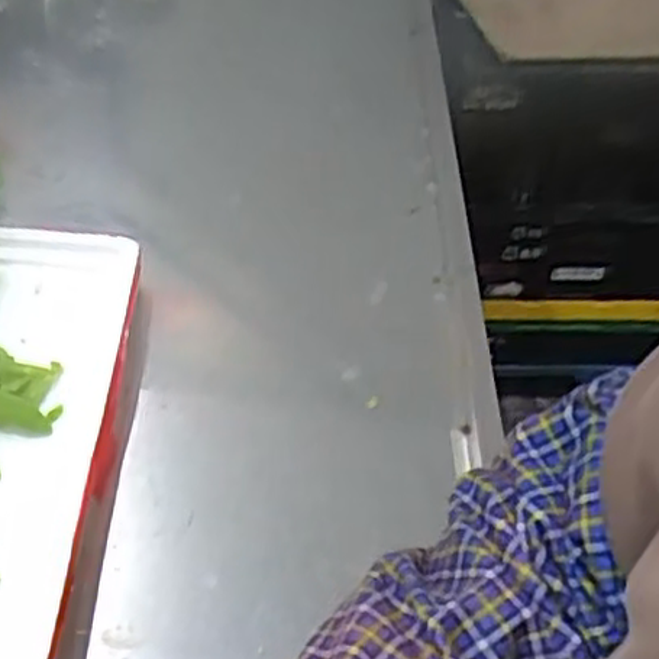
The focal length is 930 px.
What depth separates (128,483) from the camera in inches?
23.33

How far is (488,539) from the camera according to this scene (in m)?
0.390

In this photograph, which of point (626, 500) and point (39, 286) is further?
point (39, 286)

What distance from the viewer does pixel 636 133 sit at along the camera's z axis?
1.424 metres

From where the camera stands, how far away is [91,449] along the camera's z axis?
58.8 centimetres

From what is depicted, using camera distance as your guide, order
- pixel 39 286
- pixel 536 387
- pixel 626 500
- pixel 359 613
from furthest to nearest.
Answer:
pixel 536 387 > pixel 39 286 > pixel 359 613 > pixel 626 500

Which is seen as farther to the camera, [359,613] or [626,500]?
[359,613]

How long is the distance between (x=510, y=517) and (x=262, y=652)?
20.5 centimetres

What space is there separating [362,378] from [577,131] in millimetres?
847

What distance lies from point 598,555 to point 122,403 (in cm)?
35.4

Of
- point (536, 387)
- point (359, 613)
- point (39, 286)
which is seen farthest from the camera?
point (536, 387)

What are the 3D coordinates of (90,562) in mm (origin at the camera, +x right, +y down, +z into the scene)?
(-148, 145, 552)

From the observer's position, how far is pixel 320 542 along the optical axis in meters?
0.601

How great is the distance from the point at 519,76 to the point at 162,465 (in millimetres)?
964

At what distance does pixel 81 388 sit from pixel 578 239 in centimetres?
113.3

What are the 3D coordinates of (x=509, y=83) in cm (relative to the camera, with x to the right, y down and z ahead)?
(23.4, -33.0, 138.8)

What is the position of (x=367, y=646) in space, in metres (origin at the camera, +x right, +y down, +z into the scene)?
(0.014, 0.119, 0.346)

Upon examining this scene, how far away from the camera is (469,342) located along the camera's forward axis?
0.731 metres

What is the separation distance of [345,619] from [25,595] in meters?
0.232

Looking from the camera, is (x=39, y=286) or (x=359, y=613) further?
(x=39, y=286)

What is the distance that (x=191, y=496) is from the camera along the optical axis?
0.599 m

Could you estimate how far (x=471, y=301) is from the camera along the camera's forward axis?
761 mm

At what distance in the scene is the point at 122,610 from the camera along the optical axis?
52.5 cm
